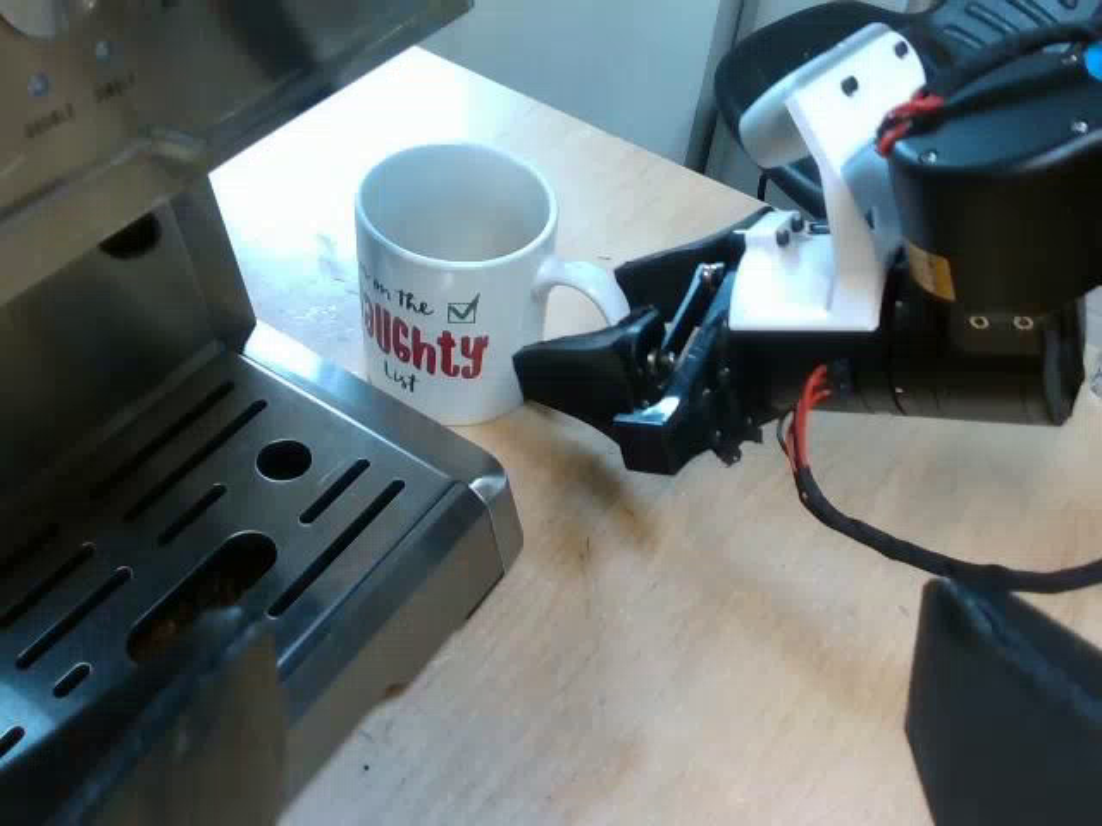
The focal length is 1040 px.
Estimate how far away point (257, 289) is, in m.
0.50
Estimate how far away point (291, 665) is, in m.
0.32
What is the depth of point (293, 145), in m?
0.58
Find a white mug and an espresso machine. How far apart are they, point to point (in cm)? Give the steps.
White mug: pixel (451, 276), depth ≈ 39.1 cm
Espresso machine: pixel (121, 327), depth ≈ 35.1 cm
Gap across the image ≈ 10.8 cm
Depth gap = 39.1 - 35.1 = 4.0 cm
Distance = √(gap across the image² + depth gap²) = √(10.8² + 4.0²) = 11.5 cm
